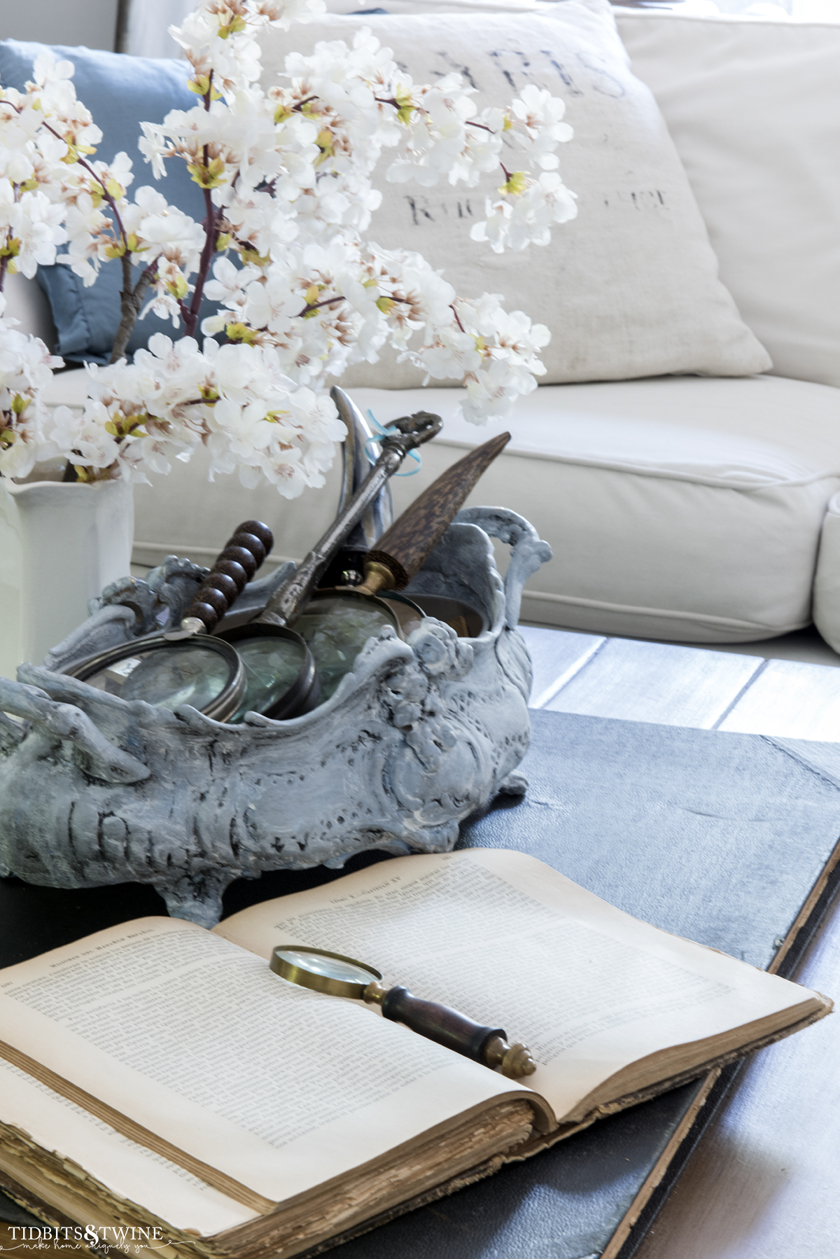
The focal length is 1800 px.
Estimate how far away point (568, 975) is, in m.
1.043
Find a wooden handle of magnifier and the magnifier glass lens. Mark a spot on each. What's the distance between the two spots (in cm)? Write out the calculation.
Wooden handle of magnifier: pixel (425, 522), depth ≈ 126.4 cm
Magnifier glass lens: pixel (166, 676), depth ≈ 110.8 cm
Offset in the image plane ≈ 19.1 cm
Depth offset = 126.4 − 110.8 = 15.6 cm
Total distance = √(offset in the image plane² + depth offset²) = √(19.1² + 15.6²) = 24.7 cm
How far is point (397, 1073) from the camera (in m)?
0.930
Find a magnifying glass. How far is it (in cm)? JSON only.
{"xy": [402, 1007], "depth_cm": 98.6}
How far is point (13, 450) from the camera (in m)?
1.124
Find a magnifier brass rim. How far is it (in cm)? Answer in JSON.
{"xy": [157, 645], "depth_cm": 113.3}
